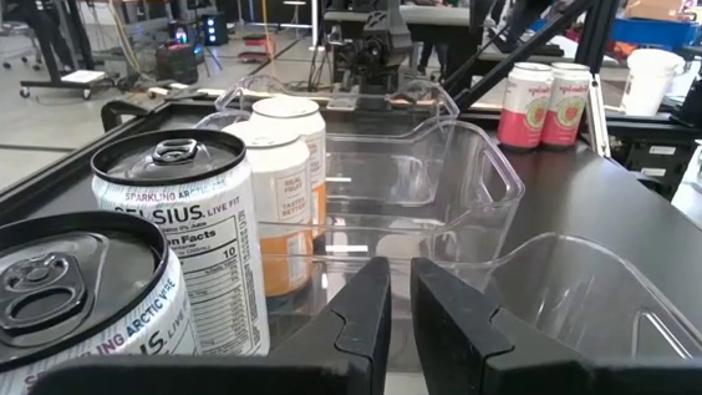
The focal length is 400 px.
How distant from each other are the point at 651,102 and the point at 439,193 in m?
3.650

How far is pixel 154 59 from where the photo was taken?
3.503 m

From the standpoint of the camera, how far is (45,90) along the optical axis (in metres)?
3.461

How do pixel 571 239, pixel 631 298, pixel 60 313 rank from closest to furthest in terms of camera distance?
pixel 60 313
pixel 631 298
pixel 571 239

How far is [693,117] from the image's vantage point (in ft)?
2.221

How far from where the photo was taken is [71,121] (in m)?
2.811

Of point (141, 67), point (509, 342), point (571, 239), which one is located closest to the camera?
point (509, 342)

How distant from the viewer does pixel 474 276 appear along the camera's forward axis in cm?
21.6

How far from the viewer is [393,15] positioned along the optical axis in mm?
639

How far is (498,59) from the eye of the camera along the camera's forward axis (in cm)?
100.9

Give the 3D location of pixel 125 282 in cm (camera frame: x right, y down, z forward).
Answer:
(-5.4, 2.0, 9.9)

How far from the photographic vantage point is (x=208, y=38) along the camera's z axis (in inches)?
162.68

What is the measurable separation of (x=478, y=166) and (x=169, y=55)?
3661 millimetres

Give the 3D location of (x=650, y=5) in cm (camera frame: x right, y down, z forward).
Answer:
(263.5, -168.8, 341.7)

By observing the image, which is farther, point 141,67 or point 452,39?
point 141,67

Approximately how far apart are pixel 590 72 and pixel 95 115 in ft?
10.436

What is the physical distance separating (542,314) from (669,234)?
0.283 metres

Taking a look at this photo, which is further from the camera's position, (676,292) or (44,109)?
(44,109)

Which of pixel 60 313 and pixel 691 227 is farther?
pixel 691 227

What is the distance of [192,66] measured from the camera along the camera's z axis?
360.4 cm

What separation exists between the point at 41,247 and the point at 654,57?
3.976 m

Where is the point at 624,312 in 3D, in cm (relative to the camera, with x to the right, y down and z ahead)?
(12.8, 5.4, 18.0)

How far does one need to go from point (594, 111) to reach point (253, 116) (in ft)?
1.988
